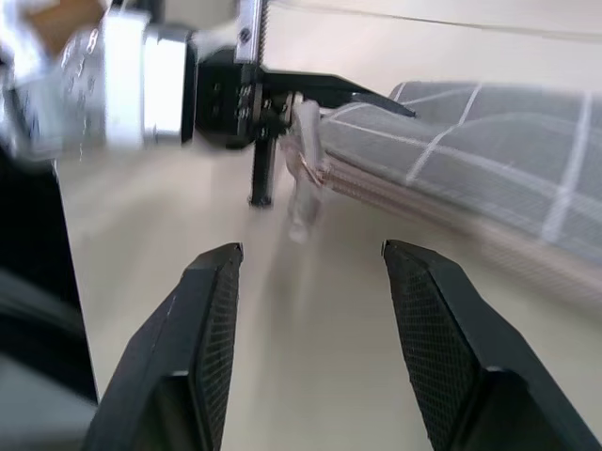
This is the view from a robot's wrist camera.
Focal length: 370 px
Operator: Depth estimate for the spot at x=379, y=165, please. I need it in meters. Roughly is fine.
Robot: Roughly 0.13 m.
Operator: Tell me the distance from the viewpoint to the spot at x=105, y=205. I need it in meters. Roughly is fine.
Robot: The camera is 0.28 m from the spot at x=105, y=205.
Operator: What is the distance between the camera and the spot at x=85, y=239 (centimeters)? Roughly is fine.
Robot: 26 cm.
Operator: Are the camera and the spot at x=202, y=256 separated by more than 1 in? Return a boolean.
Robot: true
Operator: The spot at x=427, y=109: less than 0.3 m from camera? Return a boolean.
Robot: true
